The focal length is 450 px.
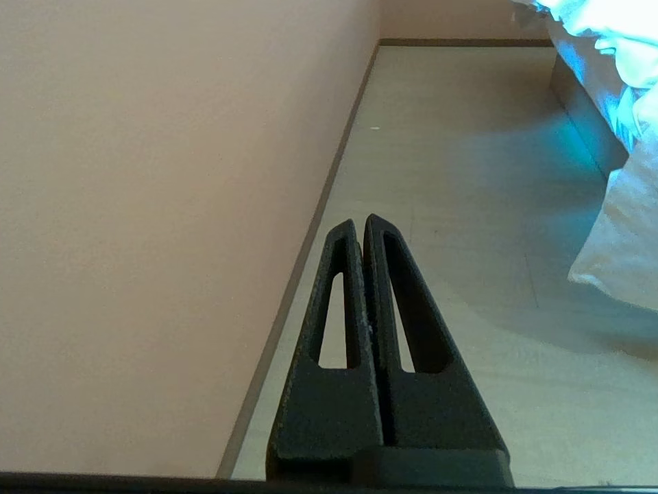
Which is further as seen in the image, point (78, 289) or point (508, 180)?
point (508, 180)

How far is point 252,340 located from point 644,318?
0.825m

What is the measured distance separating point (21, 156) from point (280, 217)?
65.3 cm

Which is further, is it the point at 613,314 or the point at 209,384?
the point at 613,314

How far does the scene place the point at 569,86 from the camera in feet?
5.851

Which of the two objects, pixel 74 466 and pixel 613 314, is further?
pixel 613 314

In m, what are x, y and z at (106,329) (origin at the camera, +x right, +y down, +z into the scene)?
(-0.205, 0.076, 0.403)

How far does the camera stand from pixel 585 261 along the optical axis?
79.4 cm

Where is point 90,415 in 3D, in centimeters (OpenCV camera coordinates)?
(-21.3, 15.0, 38.9)

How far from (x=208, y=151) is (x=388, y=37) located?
2.667m

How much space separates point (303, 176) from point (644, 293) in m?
0.735

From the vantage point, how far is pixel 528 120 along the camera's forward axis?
1.803 metres

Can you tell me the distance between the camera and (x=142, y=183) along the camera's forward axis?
1.448 feet

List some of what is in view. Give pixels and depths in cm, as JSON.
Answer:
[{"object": "wall", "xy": [88, 171], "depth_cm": 36.3}]

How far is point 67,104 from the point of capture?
0.335 metres

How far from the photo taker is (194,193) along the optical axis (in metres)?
0.553

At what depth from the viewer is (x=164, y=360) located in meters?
0.511

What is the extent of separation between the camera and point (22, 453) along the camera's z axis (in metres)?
0.316
